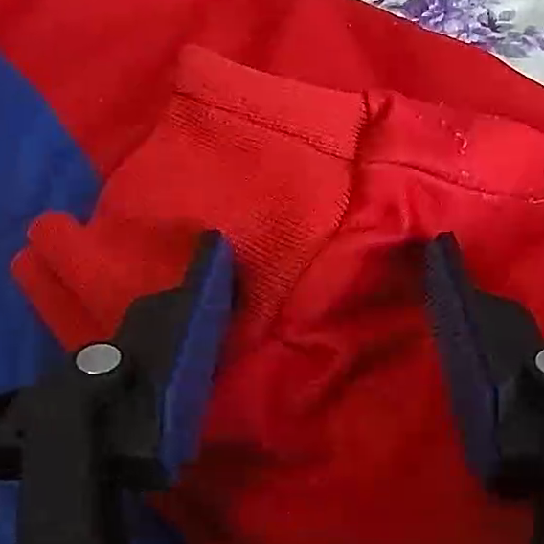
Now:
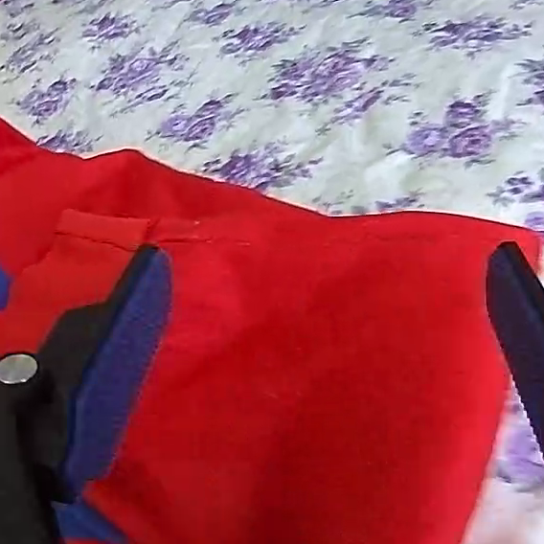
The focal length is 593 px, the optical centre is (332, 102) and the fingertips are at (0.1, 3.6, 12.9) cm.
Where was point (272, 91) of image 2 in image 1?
out of view
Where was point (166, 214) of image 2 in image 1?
[357, 74]
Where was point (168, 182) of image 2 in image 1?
[334, 10]
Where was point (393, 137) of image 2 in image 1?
out of view
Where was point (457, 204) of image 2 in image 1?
out of view
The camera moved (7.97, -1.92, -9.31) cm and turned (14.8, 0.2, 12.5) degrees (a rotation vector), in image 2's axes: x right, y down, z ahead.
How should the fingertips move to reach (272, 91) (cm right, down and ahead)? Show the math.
Match in image 1: out of view, so can't triangulate
Depth ≈ 36.0 cm
Right of the camera = (x - centre x) × depth / focal length = (272 - 332) × 36.0 / 593 = -3.6 cm
Down from the camera = (y - centre y) × depth / focal length = (91 - 102) × 36.0 / 593 = -0.7 cm
Offset = (right, down, depth) - fingertips = (-3.6, -0.7, 36.0) - (0.1, 3.6, 12.9) = (-3.7, -4.3, 23.1) cm
Between the fingers? no
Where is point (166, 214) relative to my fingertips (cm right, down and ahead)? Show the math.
Match in image 1: (357, 74)
Lens distortion: small
Corrected for the turn = (357, 74) rotated by (-14.8, -0.2, -12.5) degrees = (366, 223)
Parallax in x = 366 - 166 = 200 px
Pixels from centre = 366 - 332 = 34 px
Depth = (focal length × move right - pixels from centre × move ahead) / parallax = (593 × 7.97 - 34 × (-9.31)) / 200 = (4726.21 - (-316.54)) / 200 = 5042.75 / 200 = 25.2 cm
Right of the camera ≈ -7.4 cm
Down from the camera ≈ 4.9 cm
Offset = (right, down, depth) - fingertips = (-7.4, 4.9, 25.2) - (0.1, 3.6, 12.9) = (-7.5, 1.3, 12.3) cm
Between the fingers? no
